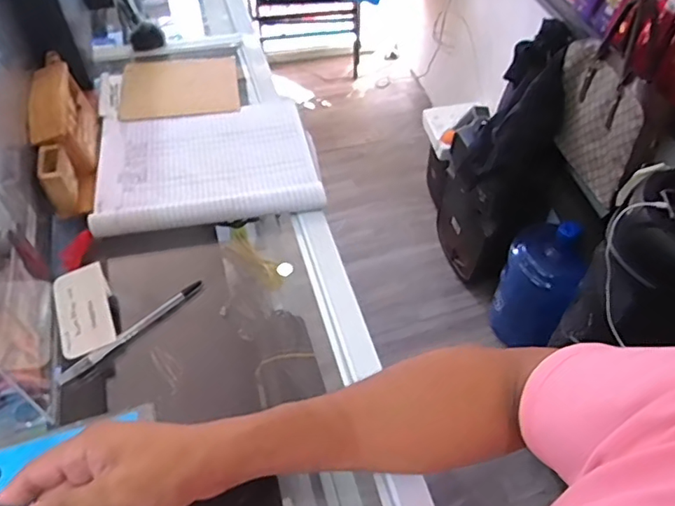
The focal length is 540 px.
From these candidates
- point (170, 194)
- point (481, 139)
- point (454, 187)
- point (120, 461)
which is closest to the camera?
point (120, 461)

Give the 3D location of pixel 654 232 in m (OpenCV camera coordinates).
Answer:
(0.525, -0.033, 0.852)

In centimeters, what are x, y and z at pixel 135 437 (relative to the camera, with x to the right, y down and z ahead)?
(-13.2, 12.3, 37.4)

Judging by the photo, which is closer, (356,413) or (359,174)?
(356,413)

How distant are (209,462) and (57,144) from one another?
0.402m

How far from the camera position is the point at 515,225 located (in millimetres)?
1536

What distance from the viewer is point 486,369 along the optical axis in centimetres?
42.4

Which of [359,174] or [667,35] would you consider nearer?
[667,35]

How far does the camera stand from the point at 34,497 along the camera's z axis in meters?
0.379

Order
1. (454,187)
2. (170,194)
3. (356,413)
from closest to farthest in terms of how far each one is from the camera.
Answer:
(356,413) → (170,194) → (454,187)

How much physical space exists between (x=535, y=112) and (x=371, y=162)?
100.3 centimetres

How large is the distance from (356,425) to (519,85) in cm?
121.8

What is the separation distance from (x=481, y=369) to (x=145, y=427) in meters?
0.249

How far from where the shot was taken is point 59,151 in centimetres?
60.5

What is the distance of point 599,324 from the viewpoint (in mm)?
1035

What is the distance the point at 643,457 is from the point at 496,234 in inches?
54.05

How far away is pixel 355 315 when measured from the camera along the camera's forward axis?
1.799ft

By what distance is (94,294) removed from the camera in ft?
1.789

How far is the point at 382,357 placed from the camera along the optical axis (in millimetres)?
1719

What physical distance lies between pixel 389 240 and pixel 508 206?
603 millimetres

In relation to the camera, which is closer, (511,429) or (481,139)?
(511,429)

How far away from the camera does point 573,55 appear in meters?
1.194

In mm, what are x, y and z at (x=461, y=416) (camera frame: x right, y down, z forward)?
(98, 128, 418)
